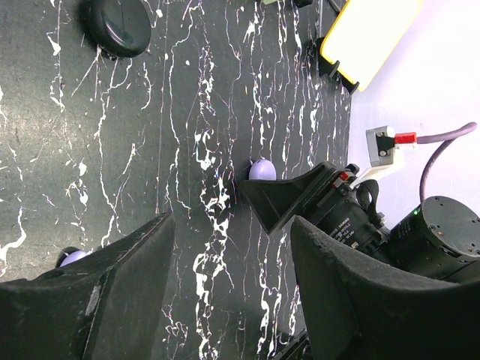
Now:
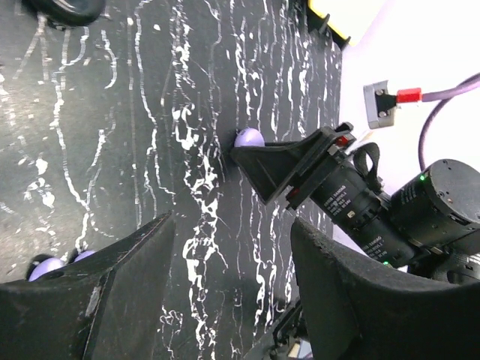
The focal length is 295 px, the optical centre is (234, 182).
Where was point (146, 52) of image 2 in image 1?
[177, 82]
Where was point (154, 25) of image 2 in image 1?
[186, 61]
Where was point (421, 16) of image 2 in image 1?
[424, 68]
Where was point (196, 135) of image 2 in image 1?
[213, 157]
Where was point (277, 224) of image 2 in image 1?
[284, 252]
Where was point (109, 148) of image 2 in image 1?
[138, 160]
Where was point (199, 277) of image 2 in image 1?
[206, 292]
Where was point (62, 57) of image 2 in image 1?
[110, 81]
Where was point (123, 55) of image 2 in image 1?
[158, 83]
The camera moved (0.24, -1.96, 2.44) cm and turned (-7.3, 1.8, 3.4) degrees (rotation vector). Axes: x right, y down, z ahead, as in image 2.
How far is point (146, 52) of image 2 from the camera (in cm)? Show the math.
Match in image 1: (177, 82)
Lens distortion: small
Corrected for the turn = (177, 82) rotated by (7.3, -1.8, -3.4) degrees = (157, 41)
Shift in x = 157 - 146 = 11 px
Pixels from centre = 157 - 234 = -77 px
Depth = (focal length · move right - pixels from centre · move ahead) / shift = (295 · 0.24 - (-77) · 2.44) / 11 = (70.8 - (-187.88)) / 11 = 258.68 / 11 = 23.5 cm
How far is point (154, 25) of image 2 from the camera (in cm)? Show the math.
Match in image 1: (186, 61)
Lens distortion: small
Corrected for the turn = (186, 61) rotated by (7.3, -1.8, -3.4) degrees = (164, 17)
Shift in x = 164 - 154 = 10 px
Pixels from centre = 164 - 234 = -70 px
Depth = (focal length · move right - pixels from centre · move ahead) / shift = (295 · 0.24 - (-70) · 2.44) / 10 = (70.8 - (-170.8)) / 10 = 241.6 / 10 = 24.2 cm
